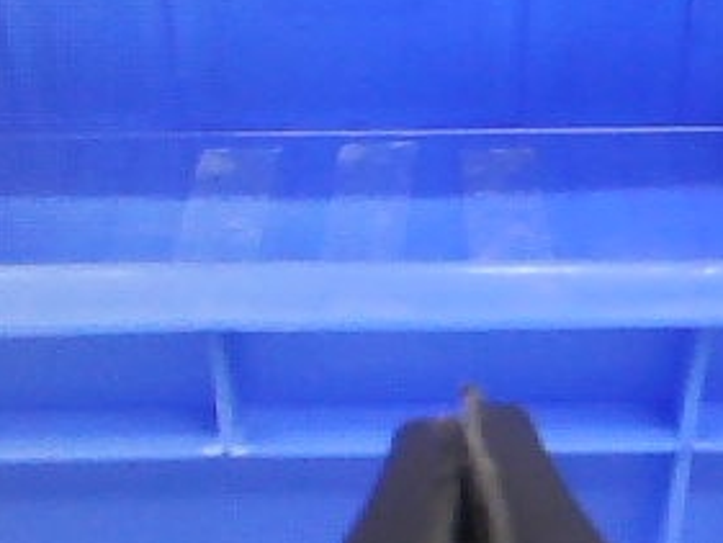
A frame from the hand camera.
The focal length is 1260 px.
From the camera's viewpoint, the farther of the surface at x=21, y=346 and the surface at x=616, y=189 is the surface at x=616, y=189.
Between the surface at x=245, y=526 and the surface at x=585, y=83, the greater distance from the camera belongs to the surface at x=585, y=83.
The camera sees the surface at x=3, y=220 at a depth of 17.9 inches.
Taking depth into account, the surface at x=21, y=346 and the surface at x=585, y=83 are 12.9 inches apart.
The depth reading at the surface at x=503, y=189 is 17.8 inches.
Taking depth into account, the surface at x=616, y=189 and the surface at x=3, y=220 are 8.6 inches apart.
